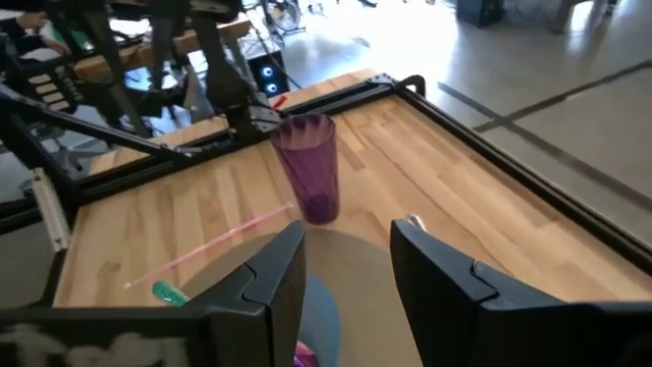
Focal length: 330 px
- Seen from my wrist camera, is the teal handle at x=166, y=292 above or below my line, and how far? Give it in inches.
- Down: 7.4 inches
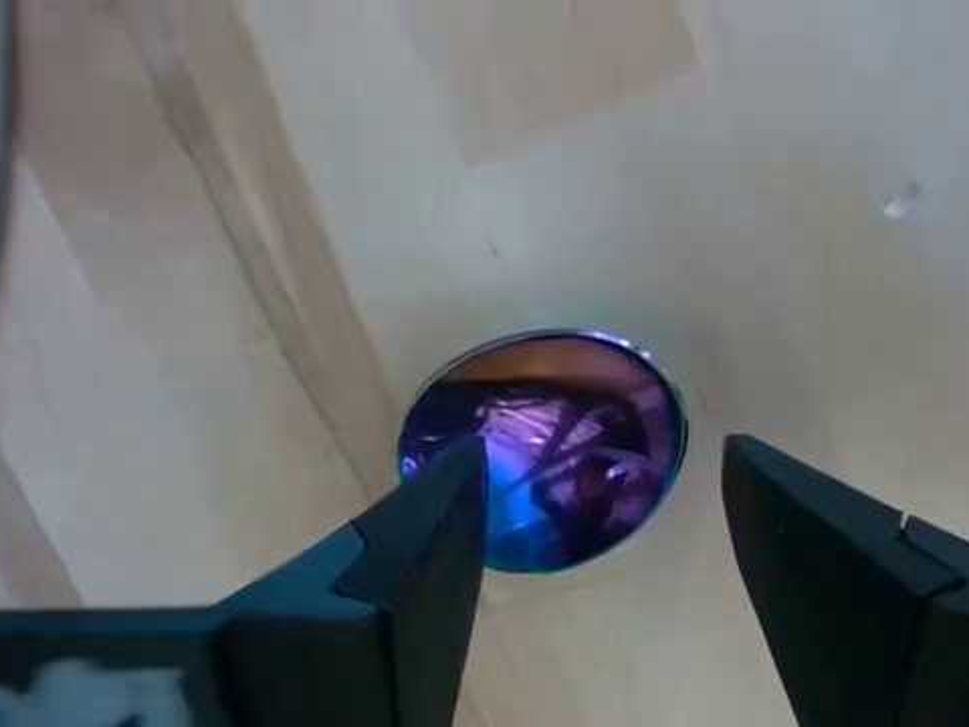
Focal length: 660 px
- Seen from my wrist camera, is the iridescent purple bowl at x=564, y=394 above or below my line, and how far? Give it in inches.
- Up: 0.4 inches
